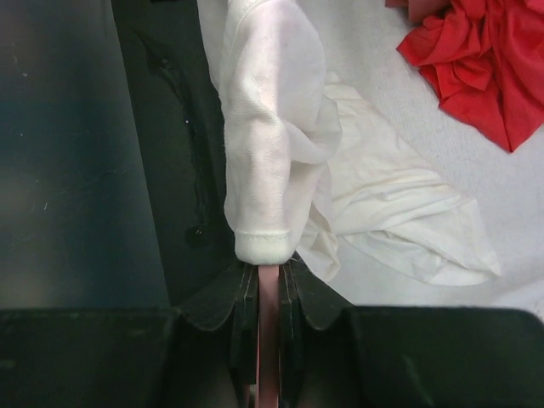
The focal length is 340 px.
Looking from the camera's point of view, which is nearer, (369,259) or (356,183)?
(356,183)

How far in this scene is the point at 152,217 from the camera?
452 mm

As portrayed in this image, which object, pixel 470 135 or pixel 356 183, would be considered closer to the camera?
pixel 356 183

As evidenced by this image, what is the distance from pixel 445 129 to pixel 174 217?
39.8 cm

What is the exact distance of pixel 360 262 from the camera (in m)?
0.458

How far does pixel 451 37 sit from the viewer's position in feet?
1.347

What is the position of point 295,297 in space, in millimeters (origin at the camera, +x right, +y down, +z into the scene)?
(6, 23, 83)

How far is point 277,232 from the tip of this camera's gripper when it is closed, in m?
0.035

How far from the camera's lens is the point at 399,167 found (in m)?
0.449

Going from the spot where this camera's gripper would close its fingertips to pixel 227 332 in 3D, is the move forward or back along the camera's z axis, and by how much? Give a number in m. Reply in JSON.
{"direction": "back", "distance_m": 0.109}

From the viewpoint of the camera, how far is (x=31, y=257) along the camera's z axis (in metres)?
0.445

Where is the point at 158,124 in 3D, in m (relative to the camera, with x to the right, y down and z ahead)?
(-0.153, -0.107, 0.458)

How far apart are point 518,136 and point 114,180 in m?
0.559

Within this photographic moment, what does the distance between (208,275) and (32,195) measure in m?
0.262

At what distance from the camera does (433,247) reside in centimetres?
44.6

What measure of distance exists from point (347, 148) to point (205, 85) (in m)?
0.213

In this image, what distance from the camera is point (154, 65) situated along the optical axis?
1.513ft

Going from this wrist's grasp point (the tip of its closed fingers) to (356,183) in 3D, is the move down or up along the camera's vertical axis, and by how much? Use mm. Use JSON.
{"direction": "up", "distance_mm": 43}

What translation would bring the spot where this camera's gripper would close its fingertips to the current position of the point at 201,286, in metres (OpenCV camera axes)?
(-0.089, 0.094, 0.300)

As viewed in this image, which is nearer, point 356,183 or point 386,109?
point 356,183

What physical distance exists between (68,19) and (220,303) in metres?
0.545

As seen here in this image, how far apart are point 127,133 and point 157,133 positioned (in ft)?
0.134

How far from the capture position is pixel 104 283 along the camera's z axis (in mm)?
447

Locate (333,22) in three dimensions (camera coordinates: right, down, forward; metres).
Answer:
(0.090, -0.256, 0.473)

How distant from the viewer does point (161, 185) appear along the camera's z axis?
454mm
